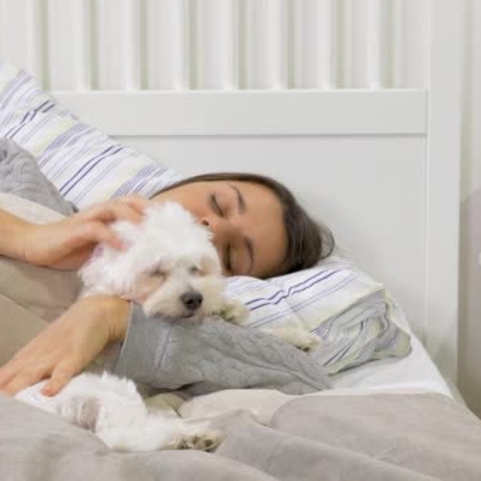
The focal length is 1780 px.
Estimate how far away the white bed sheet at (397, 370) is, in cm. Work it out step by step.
Opposite edges: (332, 380), (457, 389)
Real span ≈ 17.5 cm
Apparent span = √((457 − 332)² + (389 − 380)²) = 125 px
Distance = focal length × real span / apparent span = 1780 × 17.5 / 125 = 249.2 cm
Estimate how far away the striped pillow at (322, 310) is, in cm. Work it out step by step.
Opposite edges: (229, 281), (410, 348)
Real span ≈ 27.3 cm
Apparent span = √((410 − 229)² + (348 − 281)²) = 193 px
Distance = focal length × real span / apparent span = 1780 × 27.3 / 193 = 251.8 cm
